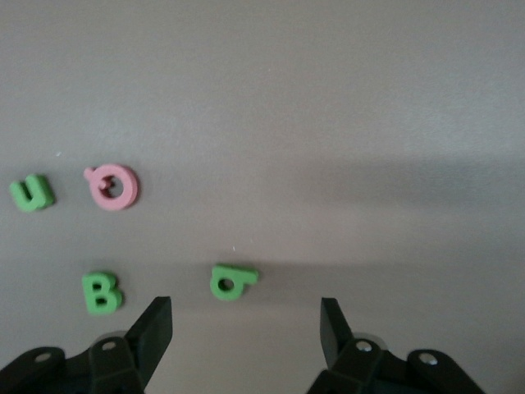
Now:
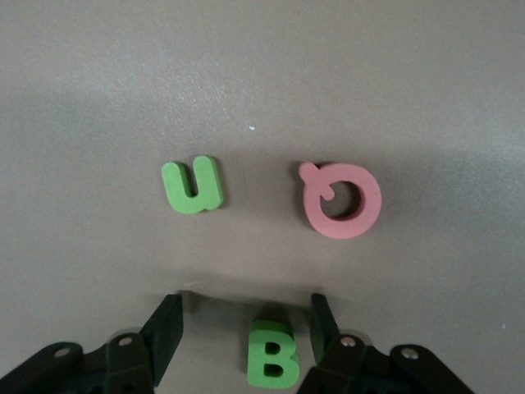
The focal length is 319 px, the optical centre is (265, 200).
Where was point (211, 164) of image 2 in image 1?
[35, 179]
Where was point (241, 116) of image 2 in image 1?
[50, 146]
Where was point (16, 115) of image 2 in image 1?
out of view
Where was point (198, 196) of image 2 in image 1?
[32, 199]
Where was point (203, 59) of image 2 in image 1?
[21, 117]
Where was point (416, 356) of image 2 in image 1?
on the gripper
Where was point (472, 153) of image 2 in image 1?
[184, 146]
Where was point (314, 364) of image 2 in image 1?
[130, 297]
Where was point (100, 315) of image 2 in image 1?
out of view
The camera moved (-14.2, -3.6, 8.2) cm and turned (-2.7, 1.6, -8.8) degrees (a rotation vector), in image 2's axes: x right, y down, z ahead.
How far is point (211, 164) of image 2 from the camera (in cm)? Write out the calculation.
In image 1: (35, 179)
Lens distortion: small
Corrected for the turn = (35, 179) rotated by (2.7, -1.6, 8.8) degrees = (27, 127)
Parallax in x = 27 - 211 = -184 px
Pixels from centre = 27 - 265 = -238 px
Depth = (focal length * move right - pixels from centre * move ahead) / parallax = (319 * (-14.2) - (-238) * 8.2) / (-184) = (-4529.8 - (-1951.6)) / (-184) = -2578.2 / (-184) = 14.0 cm
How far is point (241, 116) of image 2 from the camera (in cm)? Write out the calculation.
In image 1: (50, 146)
Lens distortion: small
Corrected for the turn = (50, 146) rotated by (2.7, -1.6, 8.8) degrees = (47, 95)
Parallax in x = 47 - 241 = -194 px
Pixels from centre = 47 - 265 = -218 px
Depth = (focal length * move right - pixels from centre * move ahead) / parallax = (319 * (-14.2) - (-218) * 8.2) / (-194) = (-4529.8 - (-1787.6)) / (-194) = -2742.2 / (-194) = 14.1 cm
